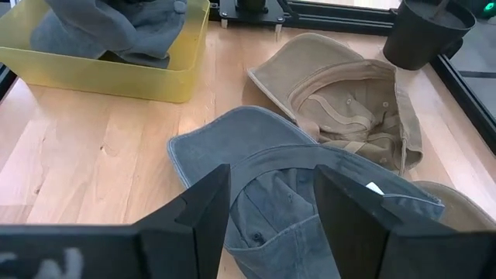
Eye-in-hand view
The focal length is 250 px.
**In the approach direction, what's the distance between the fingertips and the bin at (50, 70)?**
Around 23.4 centimetres.

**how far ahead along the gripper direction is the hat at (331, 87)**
Around 31.2 centimetres.

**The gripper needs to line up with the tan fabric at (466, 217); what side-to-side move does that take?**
Right 22.3 centimetres.

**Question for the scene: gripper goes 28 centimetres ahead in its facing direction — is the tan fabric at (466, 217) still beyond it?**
Nope.

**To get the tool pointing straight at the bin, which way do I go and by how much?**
Left 26.3 centimetres; up 2.5 centimetres.

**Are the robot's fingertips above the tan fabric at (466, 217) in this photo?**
Yep.

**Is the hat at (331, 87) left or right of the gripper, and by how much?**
Right 12.5 centimetres.

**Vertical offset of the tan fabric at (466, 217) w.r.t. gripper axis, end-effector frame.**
Down 11.6 centimetres.

